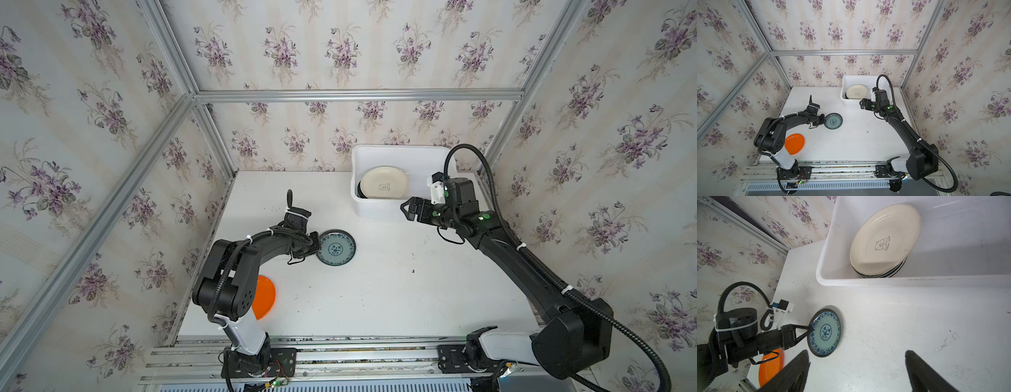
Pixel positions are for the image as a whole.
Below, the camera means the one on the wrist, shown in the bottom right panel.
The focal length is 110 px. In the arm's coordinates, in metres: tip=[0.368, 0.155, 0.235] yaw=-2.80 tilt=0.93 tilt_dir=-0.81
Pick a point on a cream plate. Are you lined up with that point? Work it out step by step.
Cream plate: at (884, 241)
Going straight down, the gripper lands at: (896, 343)
Gap right in the picture ≈ 0.009 m, ignoring height (the point only appears left of the landing spot because of the viewpoint)
Gap up in the picture ≈ 0.250 m
Picture right, in the arm's axes = (cos(yaw), sin(yaw)) = (cos(-2.80), sin(-2.80)) = (-0.942, -0.335)
Picture up, in the arm's axes = (-sin(yaw), cos(yaw)) = (0.335, -0.942)
Move = gap right * picture right + gap up * picture up = 0.009 * (-0.942, -0.335) + 0.250 * (0.335, -0.942) = (0.075, -0.239) m
Target = tip + move = (0.368, 0.155) + (0.075, -0.239) = (0.443, -0.084) m
Length of the move = sqrt(0.075^2 + (-0.239)^2) = 0.250 m
Lined up (within 0.02 m)? 0.250 >= 0.02, so no
